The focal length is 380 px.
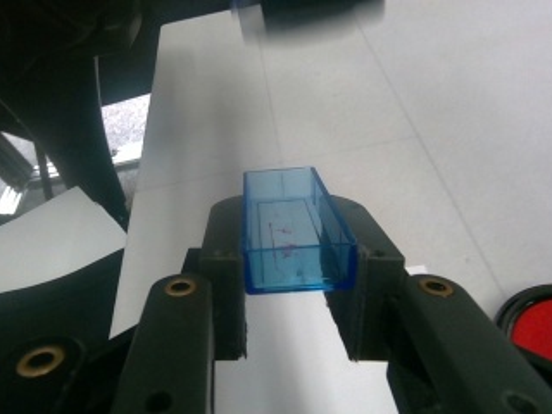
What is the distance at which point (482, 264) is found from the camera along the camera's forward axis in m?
0.191

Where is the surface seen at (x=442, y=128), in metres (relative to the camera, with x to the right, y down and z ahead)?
(0.109, -0.052, 0.253)

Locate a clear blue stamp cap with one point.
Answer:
[295, 230]

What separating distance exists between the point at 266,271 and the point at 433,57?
285 mm

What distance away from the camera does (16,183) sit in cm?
122.2

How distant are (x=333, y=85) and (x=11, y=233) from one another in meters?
0.271

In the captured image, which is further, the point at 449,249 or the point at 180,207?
the point at 180,207

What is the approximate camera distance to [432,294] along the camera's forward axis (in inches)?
2.81

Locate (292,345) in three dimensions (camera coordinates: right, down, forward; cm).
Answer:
(0.8, 6.6, 18.0)

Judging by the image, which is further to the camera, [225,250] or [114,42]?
[114,42]

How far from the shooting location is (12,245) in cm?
26.0

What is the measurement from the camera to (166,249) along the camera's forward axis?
0.226 meters

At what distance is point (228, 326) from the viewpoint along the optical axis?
7.8 centimetres

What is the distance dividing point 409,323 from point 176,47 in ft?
1.246

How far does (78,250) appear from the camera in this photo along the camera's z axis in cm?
26.5

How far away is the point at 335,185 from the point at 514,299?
0.358ft

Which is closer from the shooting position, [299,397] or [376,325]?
[376,325]

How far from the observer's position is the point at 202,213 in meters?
0.239
